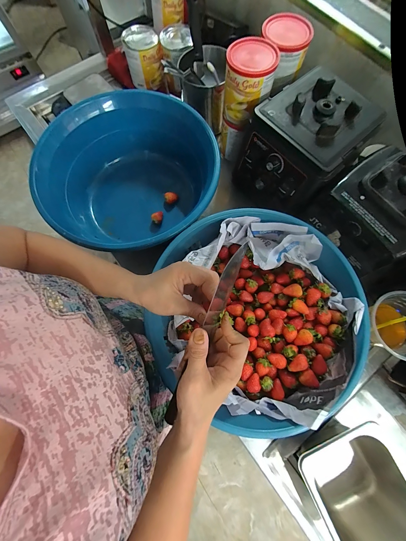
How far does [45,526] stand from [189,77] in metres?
0.710

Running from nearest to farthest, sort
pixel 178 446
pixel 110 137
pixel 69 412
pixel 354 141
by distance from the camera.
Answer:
pixel 69 412 → pixel 178 446 → pixel 354 141 → pixel 110 137

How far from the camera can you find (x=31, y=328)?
0.589ft

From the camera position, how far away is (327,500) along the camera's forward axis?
1.395 ft

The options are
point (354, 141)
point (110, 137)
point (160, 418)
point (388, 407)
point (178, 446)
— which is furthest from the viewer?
point (110, 137)

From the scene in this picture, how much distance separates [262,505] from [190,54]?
1.743 m

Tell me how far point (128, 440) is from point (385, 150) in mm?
603

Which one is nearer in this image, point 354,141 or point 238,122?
point 354,141

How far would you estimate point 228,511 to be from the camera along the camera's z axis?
1030mm

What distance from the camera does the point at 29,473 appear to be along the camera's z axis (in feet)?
0.469

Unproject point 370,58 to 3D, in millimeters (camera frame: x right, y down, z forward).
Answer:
(361, -456, 471)

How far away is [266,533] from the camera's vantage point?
3.353 feet

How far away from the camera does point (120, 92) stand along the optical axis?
0.495 metres

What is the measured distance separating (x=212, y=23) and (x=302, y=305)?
847 millimetres

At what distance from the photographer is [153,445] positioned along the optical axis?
0.205 m

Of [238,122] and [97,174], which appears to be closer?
[238,122]

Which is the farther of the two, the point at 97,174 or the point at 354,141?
the point at 97,174

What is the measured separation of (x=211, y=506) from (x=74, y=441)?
1.346m

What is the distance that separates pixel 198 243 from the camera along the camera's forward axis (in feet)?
1.435

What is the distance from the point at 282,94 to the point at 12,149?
208.5cm

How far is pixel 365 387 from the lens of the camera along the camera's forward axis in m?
0.481

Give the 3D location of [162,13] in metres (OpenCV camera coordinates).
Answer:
(-0.120, -0.762, 0.648)

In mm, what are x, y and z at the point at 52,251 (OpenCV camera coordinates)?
(-204, -25, 296)
